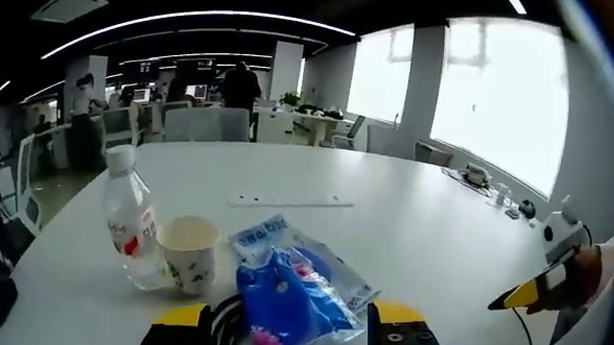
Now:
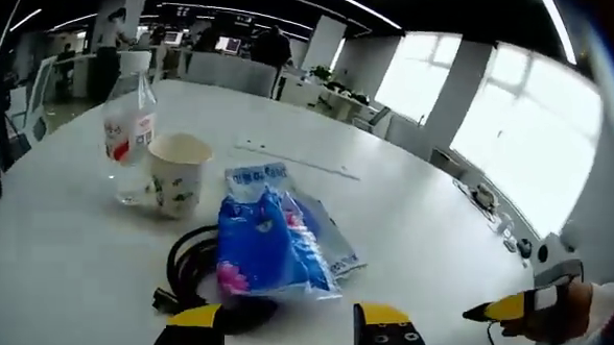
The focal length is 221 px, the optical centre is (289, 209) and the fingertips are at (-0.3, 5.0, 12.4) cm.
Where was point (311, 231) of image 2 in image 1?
[323, 276]
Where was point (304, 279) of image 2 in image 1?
[329, 329]
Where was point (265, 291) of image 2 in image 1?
out of view
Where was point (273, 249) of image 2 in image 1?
[293, 306]
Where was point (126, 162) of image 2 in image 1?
[138, 254]
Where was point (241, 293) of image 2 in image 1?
out of view
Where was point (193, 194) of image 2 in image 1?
[209, 272]
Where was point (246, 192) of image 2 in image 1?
[255, 255]
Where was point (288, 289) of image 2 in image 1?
[317, 341]
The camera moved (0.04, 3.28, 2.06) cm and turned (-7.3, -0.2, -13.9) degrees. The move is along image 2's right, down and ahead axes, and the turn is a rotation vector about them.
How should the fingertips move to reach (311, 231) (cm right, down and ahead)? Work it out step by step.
In image 1: (323, 276)
Lens distortion: too large to triangulate
Depth ≈ 27.7 cm
Right of the camera = (x − centre x) × depth / focal length = (311 − 289) × 27.7 / 221 = 2.8 cm
Down from the camera = (y − centre y) × depth / focal length = (231 − 209) × 27.7 / 221 = 2.8 cm
From the fingertips = (right, down, depth) − fingertips = (2.8, 2.8, 27.7) − (-0.3, 5.0, 12.4) = (3.1, -2.2, 15.3) cm
If I closed now, would that point be between the fingertips? no
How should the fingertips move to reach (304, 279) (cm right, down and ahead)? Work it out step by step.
In image 1: (329, 329)
Lens distortion: too large to triangulate
Depth ≈ 14.6 cm
Right of the camera ≈ 1.0 cm
Down from the camera ≈ 4.8 cm
From the fingertips = (right, down, depth) − fingertips = (1.0, 4.8, 14.6) − (-0.3, 5.0, 12.4) = (1.3, -0.2, 2.2) cm
If I closed now, would that point be between the fingertips? no
